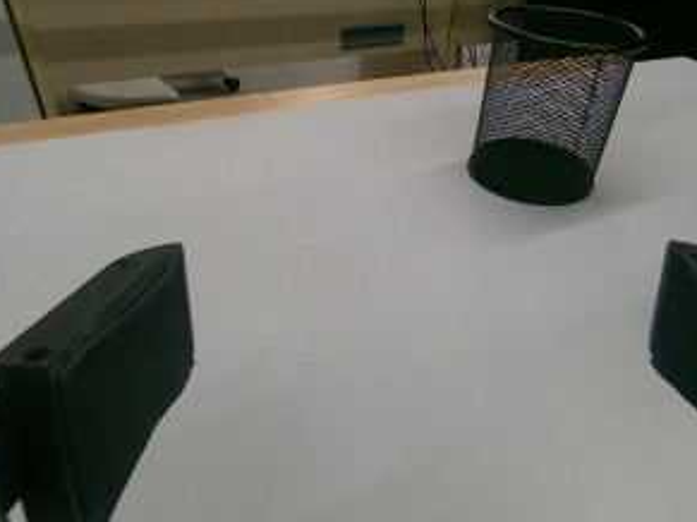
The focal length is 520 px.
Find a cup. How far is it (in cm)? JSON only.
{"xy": [564, 49], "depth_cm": 26.6}
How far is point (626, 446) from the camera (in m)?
0.183
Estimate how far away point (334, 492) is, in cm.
16.6
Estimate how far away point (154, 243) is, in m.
0.270
